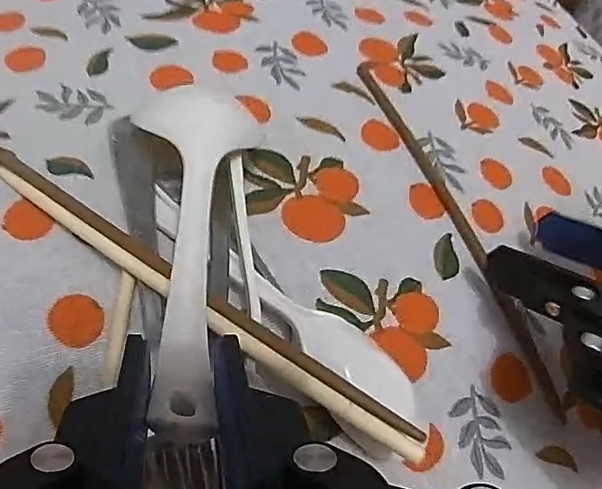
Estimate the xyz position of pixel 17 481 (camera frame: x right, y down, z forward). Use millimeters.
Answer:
(-38, 35, 66)

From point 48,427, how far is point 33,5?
0.242 m

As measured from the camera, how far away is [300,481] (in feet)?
0.250

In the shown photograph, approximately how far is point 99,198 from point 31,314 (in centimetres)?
5.8

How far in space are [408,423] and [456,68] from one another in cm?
24.0

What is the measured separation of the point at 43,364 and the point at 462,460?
15.6 centimetres

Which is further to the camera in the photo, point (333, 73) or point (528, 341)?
point (333, 73)

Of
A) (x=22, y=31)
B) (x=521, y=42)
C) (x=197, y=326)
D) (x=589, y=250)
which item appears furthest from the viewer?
(x=521, y=42)

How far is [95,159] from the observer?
0.728 ft

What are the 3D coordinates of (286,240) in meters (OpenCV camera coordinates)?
(-0.006, -0.001, 0.224)

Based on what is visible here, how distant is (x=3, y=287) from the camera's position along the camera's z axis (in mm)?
180

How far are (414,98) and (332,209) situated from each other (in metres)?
0.103

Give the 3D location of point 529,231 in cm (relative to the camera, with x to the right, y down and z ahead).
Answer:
(11.9, -0.5, 26.6)

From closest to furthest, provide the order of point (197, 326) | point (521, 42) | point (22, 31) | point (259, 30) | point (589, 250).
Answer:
1. point (197, 326)
2. point (589, 250)
3. point (22, 31)
4. point (259, 30)
5. point (521, 42)

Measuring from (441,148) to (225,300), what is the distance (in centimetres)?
15.6

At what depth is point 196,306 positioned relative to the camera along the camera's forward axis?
0.529ft

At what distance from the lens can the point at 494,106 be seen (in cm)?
31.7

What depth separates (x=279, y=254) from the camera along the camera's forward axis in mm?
220

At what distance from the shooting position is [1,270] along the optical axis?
183 millimetres

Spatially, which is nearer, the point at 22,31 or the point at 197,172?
the point at 197,172

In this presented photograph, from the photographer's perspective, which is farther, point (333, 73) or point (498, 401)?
point (333, 73)

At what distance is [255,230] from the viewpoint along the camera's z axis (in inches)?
8.77

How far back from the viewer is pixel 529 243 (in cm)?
26.1
